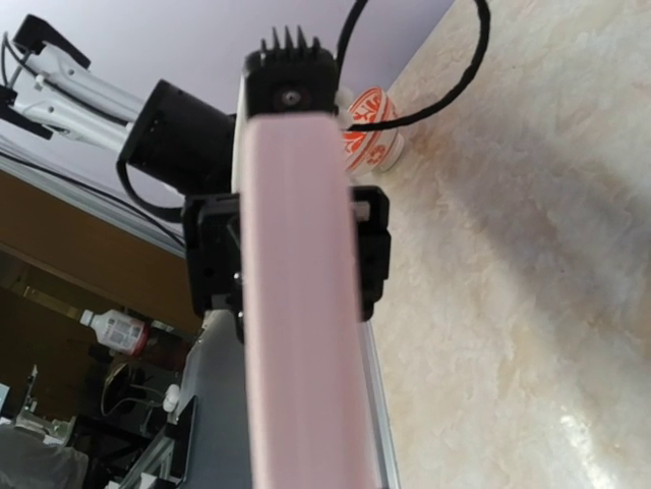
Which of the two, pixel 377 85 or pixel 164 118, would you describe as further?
pixel 377 85

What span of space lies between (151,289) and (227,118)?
1.569 metres

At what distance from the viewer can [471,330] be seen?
0.355 metres

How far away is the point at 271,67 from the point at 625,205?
225mm

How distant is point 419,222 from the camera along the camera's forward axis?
485 millimetres

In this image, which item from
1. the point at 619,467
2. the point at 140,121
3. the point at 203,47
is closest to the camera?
the point at 619,467

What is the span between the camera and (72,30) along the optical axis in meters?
0.679

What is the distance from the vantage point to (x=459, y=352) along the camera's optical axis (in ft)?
1.166

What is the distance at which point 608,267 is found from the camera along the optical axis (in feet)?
0.899

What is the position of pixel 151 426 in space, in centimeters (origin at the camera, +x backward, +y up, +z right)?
(-357.2, -132.3, -123.7)

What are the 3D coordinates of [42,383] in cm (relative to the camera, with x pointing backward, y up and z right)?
(-404.6, -118.6, -238.4)

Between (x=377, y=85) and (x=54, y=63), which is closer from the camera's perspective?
(x=54, y=63)

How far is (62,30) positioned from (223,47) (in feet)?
0.795

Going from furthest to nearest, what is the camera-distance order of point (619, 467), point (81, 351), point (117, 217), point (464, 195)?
point (81, 351) → point (117, 217) → point (464, 195) → point (619, 467)

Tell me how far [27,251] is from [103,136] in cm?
148.3

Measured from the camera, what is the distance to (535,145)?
14.97 inches

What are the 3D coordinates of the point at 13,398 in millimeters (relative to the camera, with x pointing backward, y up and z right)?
(-3565, -1185, -2366)

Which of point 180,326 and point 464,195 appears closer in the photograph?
point 464,195

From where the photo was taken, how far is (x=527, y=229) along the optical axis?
350 mm

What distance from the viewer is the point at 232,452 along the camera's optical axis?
2.028 ft

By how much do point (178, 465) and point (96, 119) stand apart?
0.573 metres

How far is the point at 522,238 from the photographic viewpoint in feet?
1.147

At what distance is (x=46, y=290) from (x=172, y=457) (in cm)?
459.0
